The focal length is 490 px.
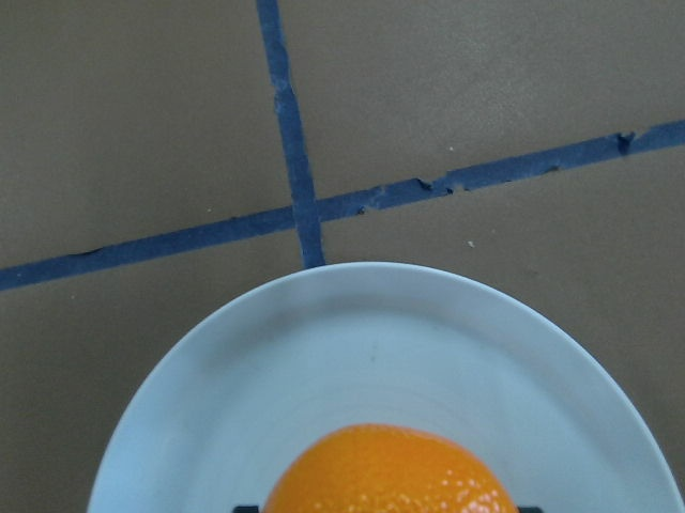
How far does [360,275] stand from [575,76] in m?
0.12

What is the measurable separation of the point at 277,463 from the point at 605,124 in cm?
17.9

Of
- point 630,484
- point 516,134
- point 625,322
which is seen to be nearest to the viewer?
point 630,484

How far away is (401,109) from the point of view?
0.681 feet

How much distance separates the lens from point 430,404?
0.17m

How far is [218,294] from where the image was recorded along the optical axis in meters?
0.20

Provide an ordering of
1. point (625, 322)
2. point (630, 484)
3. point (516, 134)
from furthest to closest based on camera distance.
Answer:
1. point (516, 134)
2. point (625, 322)
3. point (630, 484)

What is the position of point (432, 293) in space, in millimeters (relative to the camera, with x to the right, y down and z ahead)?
(31, 13, 173)

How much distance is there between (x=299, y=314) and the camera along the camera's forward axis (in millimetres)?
181

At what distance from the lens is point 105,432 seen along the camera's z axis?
0.19 m

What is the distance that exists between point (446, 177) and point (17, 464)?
0.20 m

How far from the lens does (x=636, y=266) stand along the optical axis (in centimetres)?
17.9

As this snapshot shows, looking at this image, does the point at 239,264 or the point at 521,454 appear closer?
the point at 521,454

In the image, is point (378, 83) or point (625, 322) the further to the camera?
point (378, 83)

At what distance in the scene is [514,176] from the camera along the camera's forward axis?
0.19 meters

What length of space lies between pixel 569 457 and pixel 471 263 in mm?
73

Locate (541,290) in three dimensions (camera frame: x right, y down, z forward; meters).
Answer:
(0.072, 0.013, 0.182)

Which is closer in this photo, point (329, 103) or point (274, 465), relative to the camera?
point (274, 465)

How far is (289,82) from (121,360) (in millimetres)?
137

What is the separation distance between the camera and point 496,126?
0.20m

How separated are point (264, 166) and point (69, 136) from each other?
0.10m

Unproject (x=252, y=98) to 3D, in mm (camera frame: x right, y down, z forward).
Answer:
(-41, -69, 219)

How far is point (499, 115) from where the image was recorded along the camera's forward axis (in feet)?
0.66
